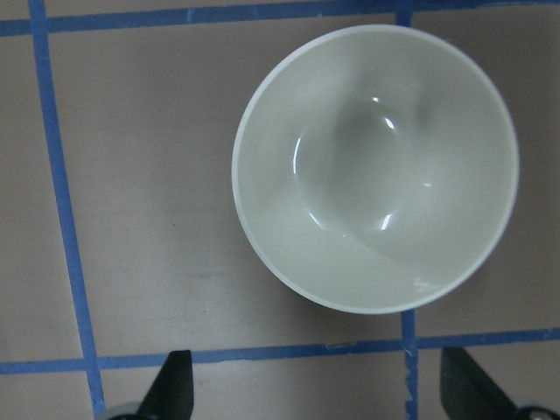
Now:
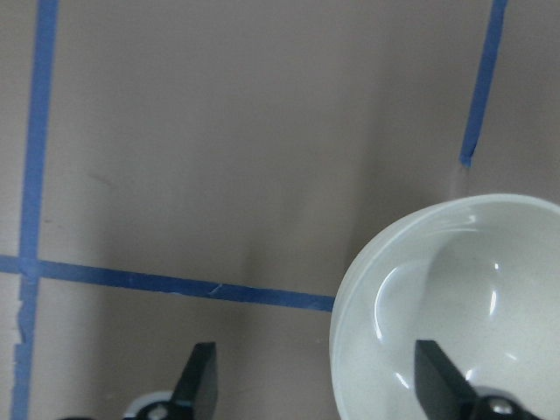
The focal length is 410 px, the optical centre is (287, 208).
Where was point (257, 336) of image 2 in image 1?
out of view
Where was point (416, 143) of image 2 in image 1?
out of view
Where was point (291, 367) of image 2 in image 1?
out of view
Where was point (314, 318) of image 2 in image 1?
out of view
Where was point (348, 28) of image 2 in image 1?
out of view
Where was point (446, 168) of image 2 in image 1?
out of view
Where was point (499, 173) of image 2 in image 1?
out of view
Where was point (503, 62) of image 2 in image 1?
out of view
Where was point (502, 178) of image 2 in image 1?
out of view
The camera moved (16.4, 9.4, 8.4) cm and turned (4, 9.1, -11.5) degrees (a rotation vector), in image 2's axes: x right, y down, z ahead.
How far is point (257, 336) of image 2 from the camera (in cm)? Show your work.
In image 1: out of view, so can't triangulate
Depth ≈ 25.9 cm
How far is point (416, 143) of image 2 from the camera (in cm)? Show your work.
In image 1: out of view, so can't triangulate
Depth ≈ 24.7 cm
